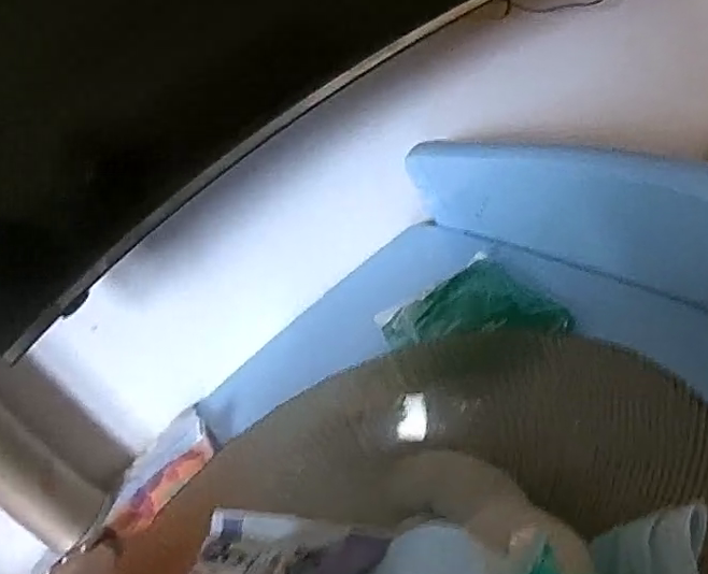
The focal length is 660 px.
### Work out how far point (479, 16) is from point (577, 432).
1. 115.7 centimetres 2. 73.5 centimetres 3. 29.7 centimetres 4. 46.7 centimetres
4

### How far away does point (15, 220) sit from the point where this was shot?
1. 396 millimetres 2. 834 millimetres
1

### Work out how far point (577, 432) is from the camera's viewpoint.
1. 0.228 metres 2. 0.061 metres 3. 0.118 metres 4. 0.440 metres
1

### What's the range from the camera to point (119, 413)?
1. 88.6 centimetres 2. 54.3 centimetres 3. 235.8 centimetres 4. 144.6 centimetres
2

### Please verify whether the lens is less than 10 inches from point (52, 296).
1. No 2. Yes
1

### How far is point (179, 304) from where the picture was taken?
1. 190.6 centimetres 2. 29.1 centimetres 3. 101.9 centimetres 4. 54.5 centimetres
4

